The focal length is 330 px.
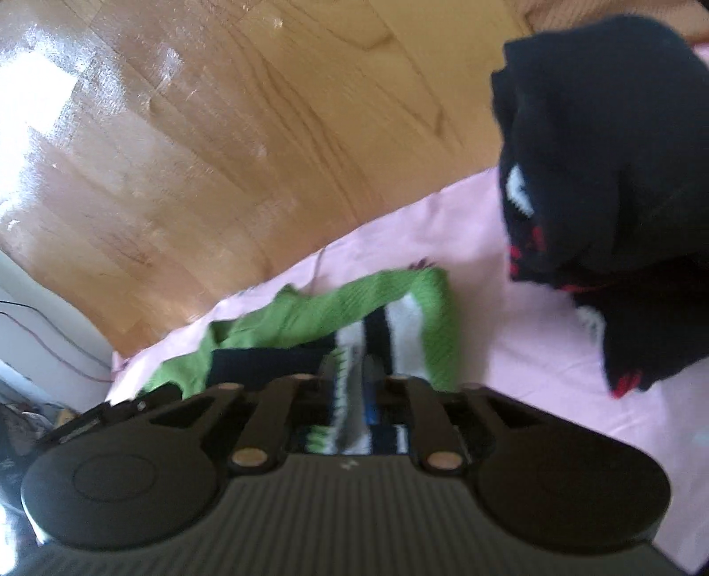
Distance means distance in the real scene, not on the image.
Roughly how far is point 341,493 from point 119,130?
1.093 feet

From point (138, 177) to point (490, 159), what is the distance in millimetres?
329

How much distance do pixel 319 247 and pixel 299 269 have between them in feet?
0.116

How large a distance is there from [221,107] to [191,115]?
0.097 ft

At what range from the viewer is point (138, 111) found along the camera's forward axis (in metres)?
0.206

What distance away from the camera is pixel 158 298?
0.392 metres

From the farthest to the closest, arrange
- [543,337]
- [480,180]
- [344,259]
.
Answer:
[344,259], [480,180], [543,337]

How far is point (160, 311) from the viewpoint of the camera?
41.0cm

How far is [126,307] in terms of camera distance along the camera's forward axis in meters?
0.404

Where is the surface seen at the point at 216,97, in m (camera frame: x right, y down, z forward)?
(-0.112, -0.159, 0.209)

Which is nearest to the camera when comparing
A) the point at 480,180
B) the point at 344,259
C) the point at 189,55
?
the point at 189,55

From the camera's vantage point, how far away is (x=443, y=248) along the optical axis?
237mm

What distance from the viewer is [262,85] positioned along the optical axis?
20.6 centimetres

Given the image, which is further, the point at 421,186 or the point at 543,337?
the point at 421,186

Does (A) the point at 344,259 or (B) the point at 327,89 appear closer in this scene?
(B) the point at 327,89

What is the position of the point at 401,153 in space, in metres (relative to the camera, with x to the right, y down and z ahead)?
(0.036, -0.118, 0.249)

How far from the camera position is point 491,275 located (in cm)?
19.5

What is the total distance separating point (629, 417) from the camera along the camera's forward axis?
0.315ft

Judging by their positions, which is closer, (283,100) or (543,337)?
(543,337)

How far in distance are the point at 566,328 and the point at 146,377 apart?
0.557 metres

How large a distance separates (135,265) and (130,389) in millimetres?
255

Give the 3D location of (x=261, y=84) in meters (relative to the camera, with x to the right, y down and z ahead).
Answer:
(-0.073, -0.162, 0.205)

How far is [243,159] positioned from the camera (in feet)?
0.837
